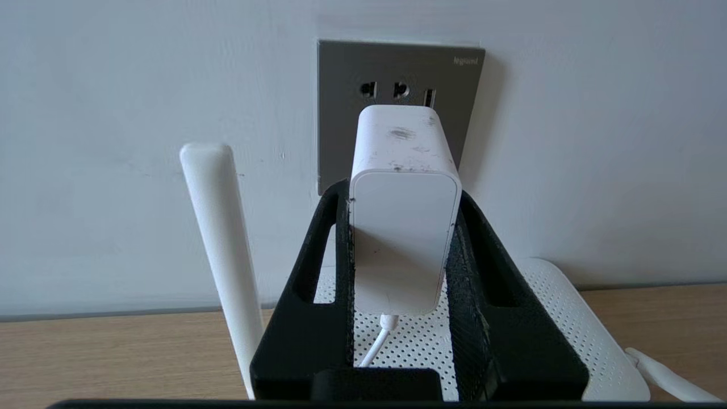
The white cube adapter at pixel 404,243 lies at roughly 10.2 cm from the camera.
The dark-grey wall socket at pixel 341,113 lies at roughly 19.8 cm from the camera.
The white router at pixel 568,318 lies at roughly 23.5 cm from the camera.
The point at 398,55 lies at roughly 18.5 cm from the camera.
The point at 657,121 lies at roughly 23.3 cm from the camera.
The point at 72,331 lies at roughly 26.3 cm from the camera.
